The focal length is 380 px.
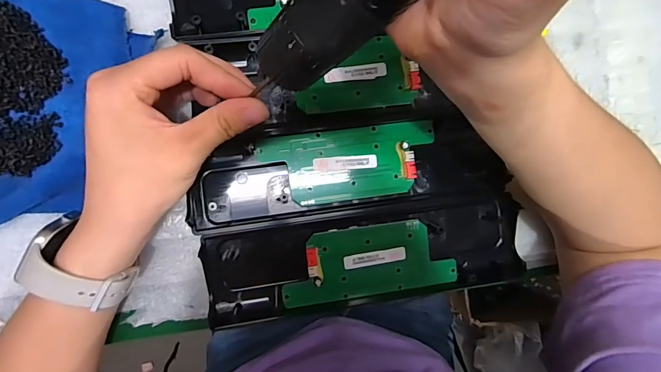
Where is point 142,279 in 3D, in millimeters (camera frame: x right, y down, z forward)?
(-140, 70, 284)

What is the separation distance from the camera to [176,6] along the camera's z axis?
0.279 meters

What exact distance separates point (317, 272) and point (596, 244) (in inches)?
7.65

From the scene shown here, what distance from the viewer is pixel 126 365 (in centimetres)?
100.9

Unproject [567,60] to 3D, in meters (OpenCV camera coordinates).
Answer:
(0.206, -0.108, 0.330)

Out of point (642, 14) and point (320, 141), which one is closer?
point (320, 141)

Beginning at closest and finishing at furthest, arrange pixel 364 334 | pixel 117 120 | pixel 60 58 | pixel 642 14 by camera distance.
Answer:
1. pixel 117 120
2. pixel 60 58
3. pixel 642 14
4. pixel 364 334

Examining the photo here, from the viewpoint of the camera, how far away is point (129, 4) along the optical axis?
28.1 centimetres

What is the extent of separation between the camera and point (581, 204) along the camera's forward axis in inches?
9.18

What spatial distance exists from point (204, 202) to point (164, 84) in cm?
10.5

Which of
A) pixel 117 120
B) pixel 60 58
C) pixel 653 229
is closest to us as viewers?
pixel 117 120

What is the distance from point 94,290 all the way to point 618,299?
316mm

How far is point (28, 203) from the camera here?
26.0 centimetres

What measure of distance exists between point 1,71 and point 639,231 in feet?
1.418

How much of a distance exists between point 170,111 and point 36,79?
0.103 meters

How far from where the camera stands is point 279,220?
291 millimetres

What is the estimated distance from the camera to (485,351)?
1.033 meters

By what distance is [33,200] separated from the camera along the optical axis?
260 mm

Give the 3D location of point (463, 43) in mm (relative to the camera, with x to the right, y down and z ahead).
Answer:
(49, -53, 141)

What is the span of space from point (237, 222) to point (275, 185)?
0.132 ft

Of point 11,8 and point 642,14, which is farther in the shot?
point 642,14

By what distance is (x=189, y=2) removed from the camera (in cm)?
28.5

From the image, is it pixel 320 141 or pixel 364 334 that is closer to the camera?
pixel 320 141
